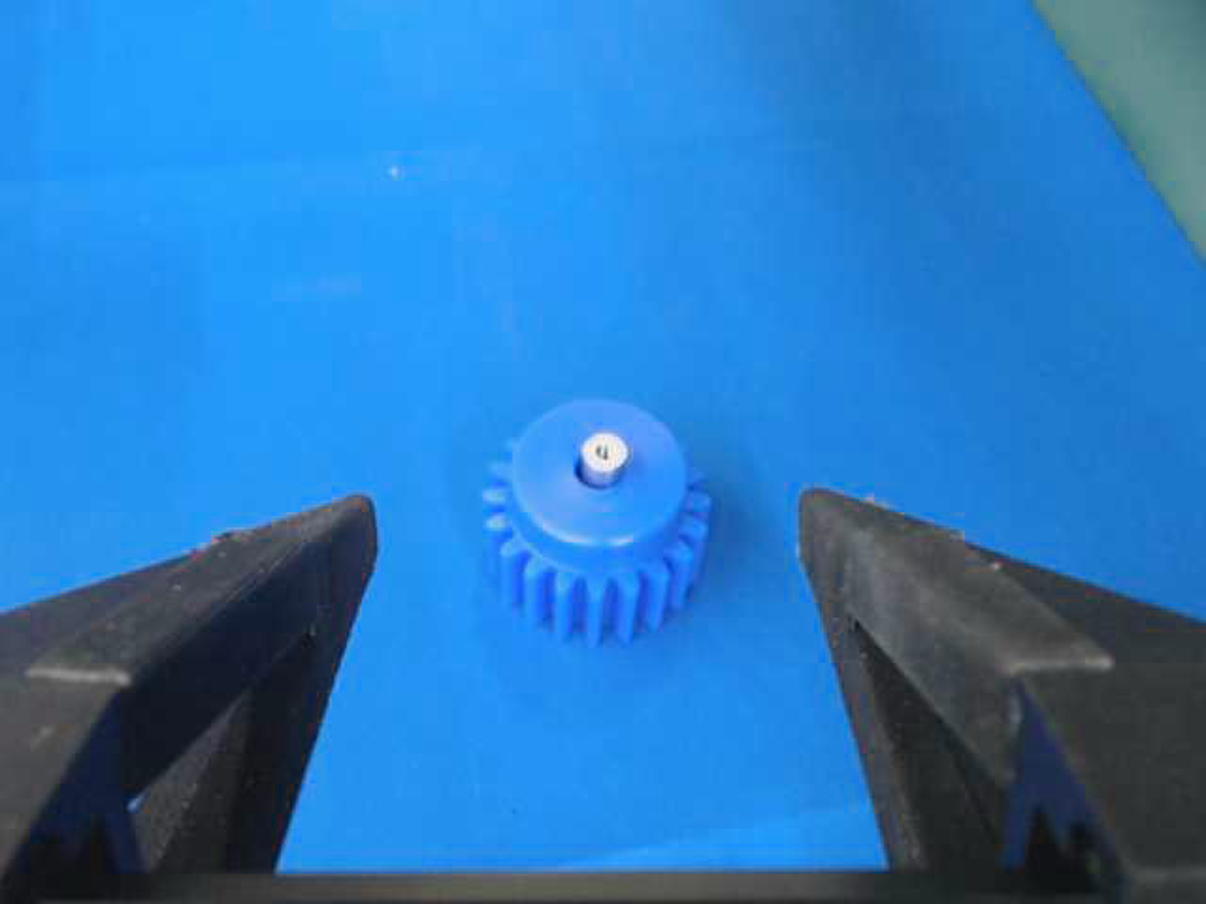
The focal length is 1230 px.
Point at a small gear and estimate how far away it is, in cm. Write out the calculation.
Location: (596, 503)
Opposite edges: (596, 402), (596, 643)
Span in pixels = 643 - 402 = 241 px
Physical span ≈ 6.8 cm
Distance from the camera = focal length × physical span / span in pixels = 1230 × 6.8 / 241 = 34.7 cm
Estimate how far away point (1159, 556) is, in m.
0.375
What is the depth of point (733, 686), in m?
0.344
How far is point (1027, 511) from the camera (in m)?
0.383
